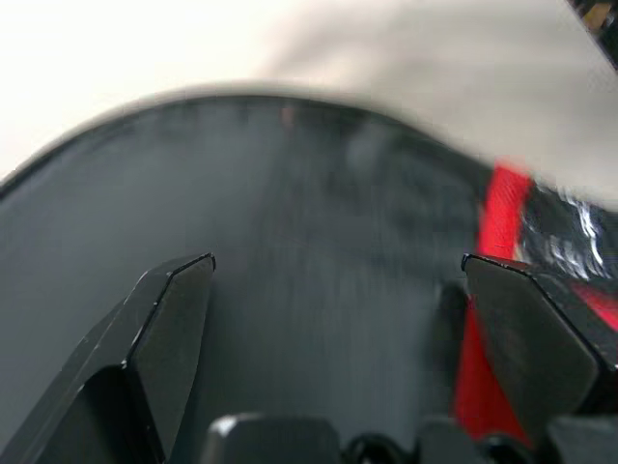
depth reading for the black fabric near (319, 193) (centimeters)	12.8
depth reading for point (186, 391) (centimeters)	7.7
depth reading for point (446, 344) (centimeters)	9.7
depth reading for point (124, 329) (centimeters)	6.4
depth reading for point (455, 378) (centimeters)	9.2
